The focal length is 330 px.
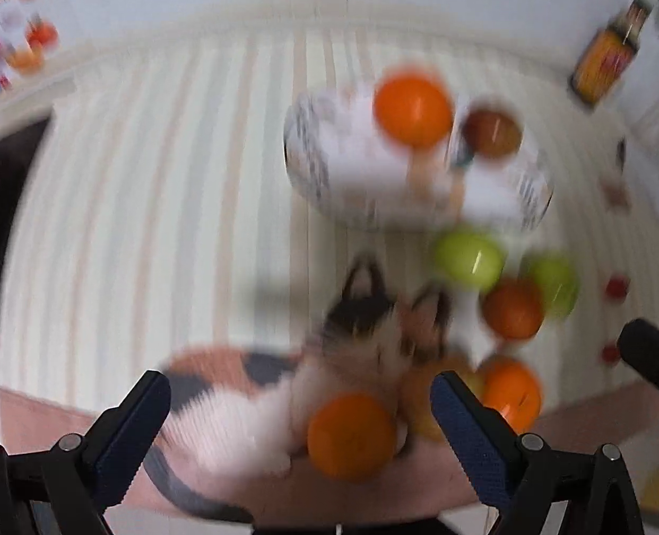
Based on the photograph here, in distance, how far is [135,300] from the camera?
0.25 m

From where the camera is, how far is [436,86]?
0.24m

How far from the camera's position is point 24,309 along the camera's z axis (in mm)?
239

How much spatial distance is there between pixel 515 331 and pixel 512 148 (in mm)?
173

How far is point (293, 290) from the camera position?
0.869ft

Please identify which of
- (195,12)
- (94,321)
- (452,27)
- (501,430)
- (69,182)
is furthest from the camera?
(452,27)

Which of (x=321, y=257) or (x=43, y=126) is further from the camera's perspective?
(x=43, y=126)

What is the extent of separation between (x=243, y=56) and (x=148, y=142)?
0.17 m

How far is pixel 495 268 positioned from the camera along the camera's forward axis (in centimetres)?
23.1

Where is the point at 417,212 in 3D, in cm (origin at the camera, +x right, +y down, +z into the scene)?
(7.8, -4.8, 28.0)

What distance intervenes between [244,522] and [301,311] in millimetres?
191

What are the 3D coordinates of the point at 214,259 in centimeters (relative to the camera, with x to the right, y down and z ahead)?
(-9.9, -0.7, 26.9)

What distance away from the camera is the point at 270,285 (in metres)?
0.27

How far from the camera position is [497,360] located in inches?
9.84

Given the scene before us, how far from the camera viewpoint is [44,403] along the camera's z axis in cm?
21.4

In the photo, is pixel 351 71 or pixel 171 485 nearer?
pixel 171 485

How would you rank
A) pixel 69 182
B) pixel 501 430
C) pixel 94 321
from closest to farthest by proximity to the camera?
pixel 501 430, pixel 94 321, pixel 69 182

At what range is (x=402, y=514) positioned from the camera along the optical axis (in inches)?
8.40

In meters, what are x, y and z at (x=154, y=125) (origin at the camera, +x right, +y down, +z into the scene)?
(-0.197, -0.166, 0.310)

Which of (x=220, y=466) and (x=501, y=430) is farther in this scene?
(x=220, y=466)

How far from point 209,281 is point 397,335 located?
0.535 ft

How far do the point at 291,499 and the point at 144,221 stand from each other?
0.932 ft

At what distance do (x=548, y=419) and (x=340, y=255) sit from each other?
0.26 metres
